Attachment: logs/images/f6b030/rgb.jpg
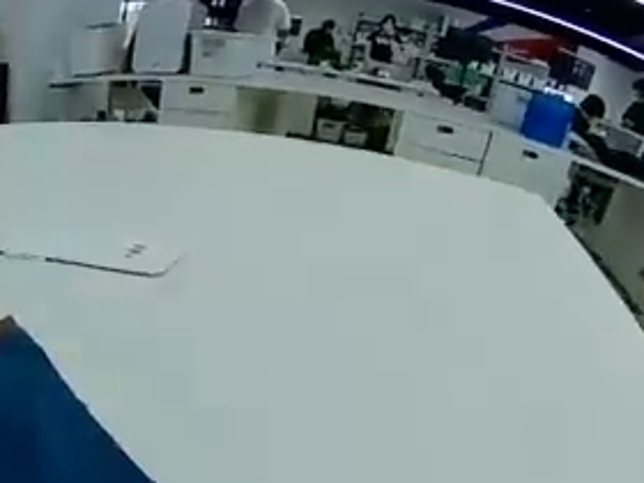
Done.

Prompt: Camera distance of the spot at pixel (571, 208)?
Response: Around 3450 mm

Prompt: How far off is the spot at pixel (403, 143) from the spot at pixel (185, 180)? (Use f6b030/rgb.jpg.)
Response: Around 1735 mm

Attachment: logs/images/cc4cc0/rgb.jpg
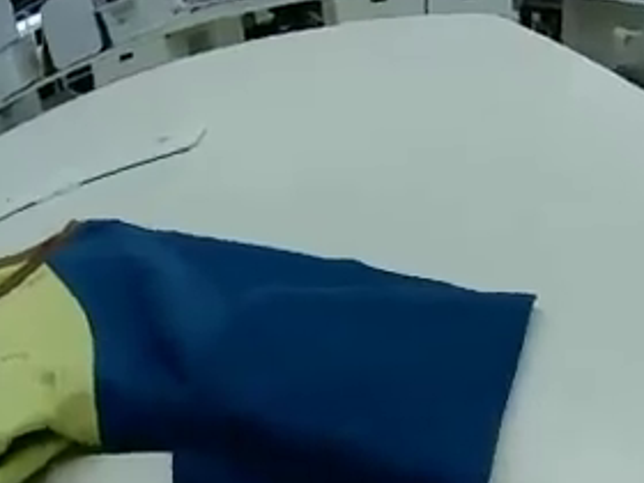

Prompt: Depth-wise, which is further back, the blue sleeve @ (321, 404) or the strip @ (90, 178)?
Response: The strip

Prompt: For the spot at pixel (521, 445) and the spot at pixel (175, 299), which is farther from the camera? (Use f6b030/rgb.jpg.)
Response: The spot at pixel (175, 299)

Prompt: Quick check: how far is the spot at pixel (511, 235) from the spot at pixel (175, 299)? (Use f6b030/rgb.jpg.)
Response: Around 408 mm

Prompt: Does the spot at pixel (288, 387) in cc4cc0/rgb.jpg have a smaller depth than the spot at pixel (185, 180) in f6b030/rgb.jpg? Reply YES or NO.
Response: YES

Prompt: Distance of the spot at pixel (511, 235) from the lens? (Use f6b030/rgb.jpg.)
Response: Around 565 mm

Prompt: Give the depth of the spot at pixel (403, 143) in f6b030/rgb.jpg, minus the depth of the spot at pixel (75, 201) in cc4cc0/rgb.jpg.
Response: 1808 mm

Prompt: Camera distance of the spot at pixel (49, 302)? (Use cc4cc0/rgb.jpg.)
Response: Around 253 mm

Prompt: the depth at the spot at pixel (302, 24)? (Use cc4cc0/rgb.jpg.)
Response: Around 4259 mm

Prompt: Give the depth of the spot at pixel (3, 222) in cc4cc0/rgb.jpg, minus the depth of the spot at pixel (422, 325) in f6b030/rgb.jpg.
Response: 77 mm

